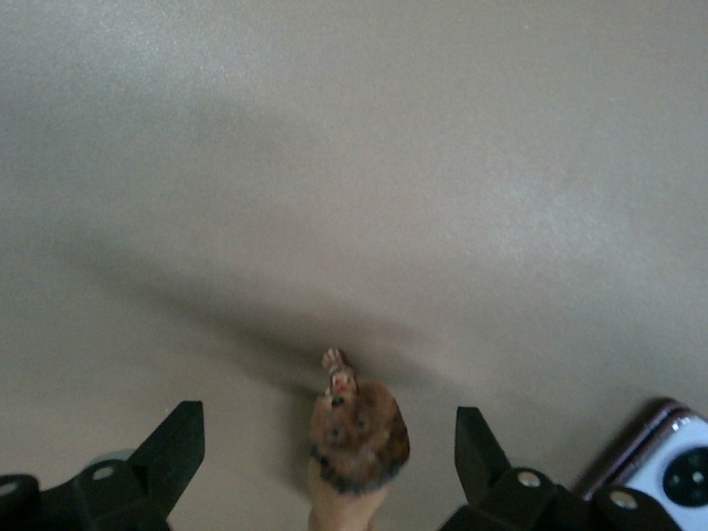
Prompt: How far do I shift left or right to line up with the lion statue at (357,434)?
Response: Right 0.011 meters.

